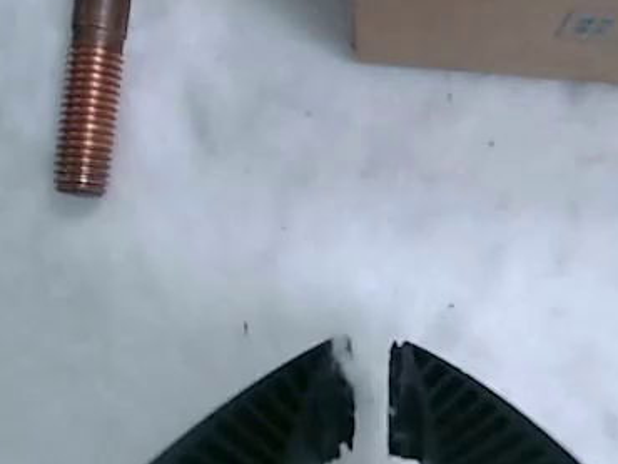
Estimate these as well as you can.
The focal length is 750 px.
what is distance of the spot at (318, 287) to the camera
Roughly is fine. 159 mm
I'd like to know the distance between the spot at (37, 363) and the spot at (341, 112). Roughly is fine. 80 mm
i need the depth for the spot at (595, 294)
Roughly is fine. 158 mm
How much distance separates the camera from the spot at (241, 136)? Roughly is fine. 165 mm
How far is the spot at (341, 112) from me, looking through this camera? Roughly is fine. 164 mm
